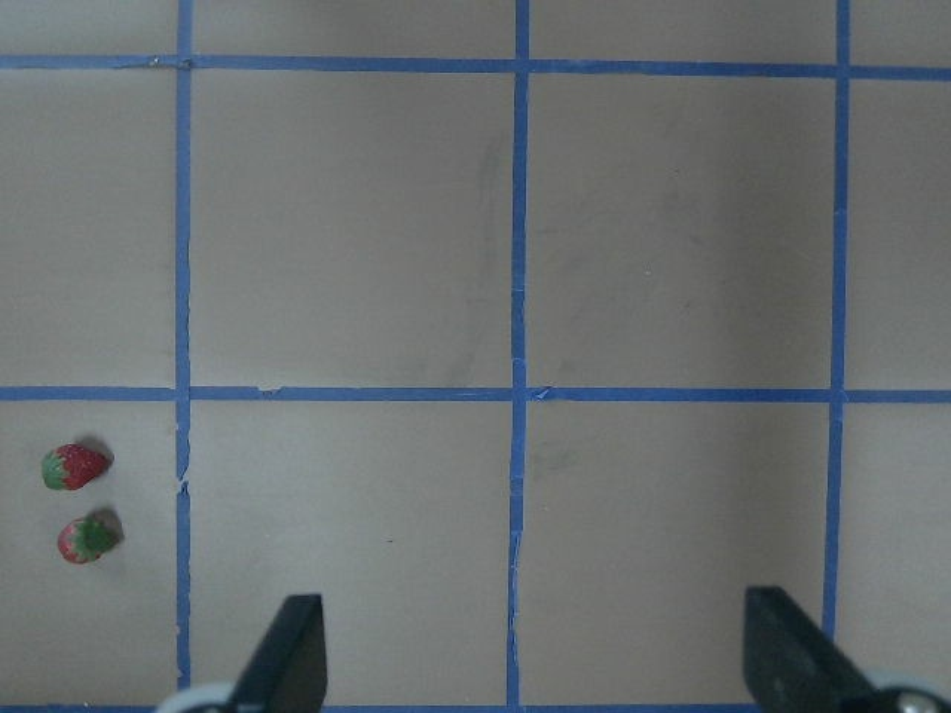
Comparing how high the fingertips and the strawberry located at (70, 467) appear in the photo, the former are lower.
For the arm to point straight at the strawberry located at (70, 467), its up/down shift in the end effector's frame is 50 mm down.
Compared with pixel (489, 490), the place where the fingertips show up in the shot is lower.
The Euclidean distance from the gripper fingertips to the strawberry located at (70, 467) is 432 mm.
